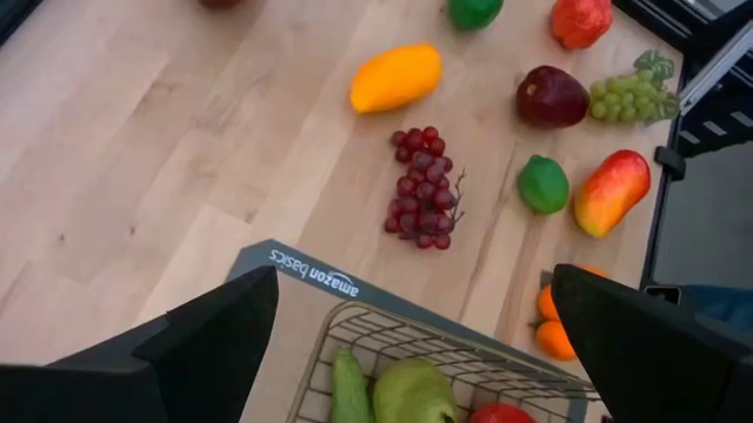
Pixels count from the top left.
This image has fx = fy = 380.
> If the gripper were to line up with the red apple at pixel (x=553, y=99), would it shift left or right?
right
> If the hand keeps moving straight where it points, how far until the fingertips are level with the green pear?
about 0.153 metres
> How far sideways must you move the gripper to be aligned with the green pear?
right by 0.019 metres
> As the gripper's camera sees it, which way, up or down, to aim at the red apple at pixel (x=553, y=99)?
up
> Quick one: in the hand's frame, is the green pear up or down from the tool line, and how far?
down by 0.197 metres
> What advance is still needed to bring the fingertips level with the red apple at pixel (x=553, y=99)?
about 0.356 metres
